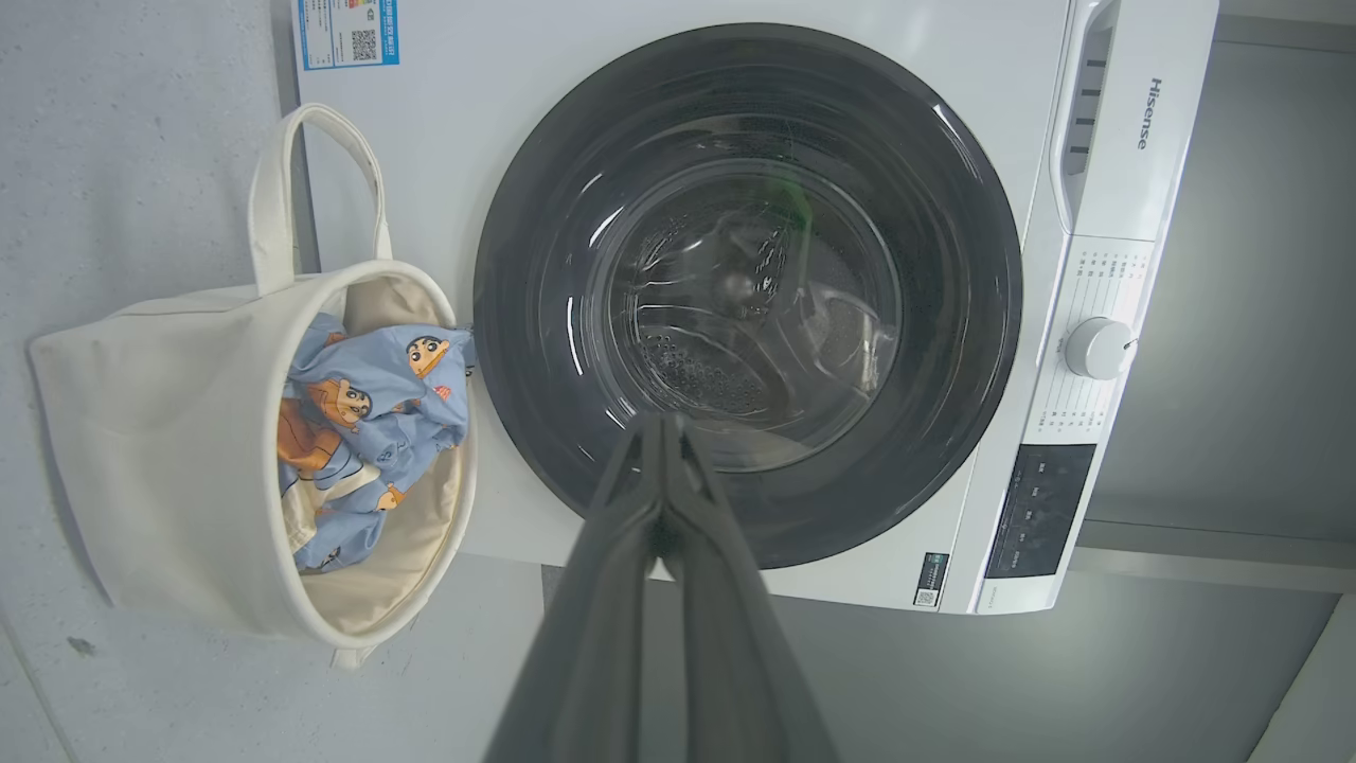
What distance is there between the white knob and the light blue clothes in cm?
Answer:
approx. 69.7 centimeters
From the white washing machine, how far is the cream canvas basket in cm?
Answer:
approx. 37.5 centimeters
Find the depth of the light blue clothes. Use cm.
Answer:
approx. 42.4 centimeters
Not the length, the width: how wide is the white knob in cm?
Answer:
approx. 6.1 centimeters
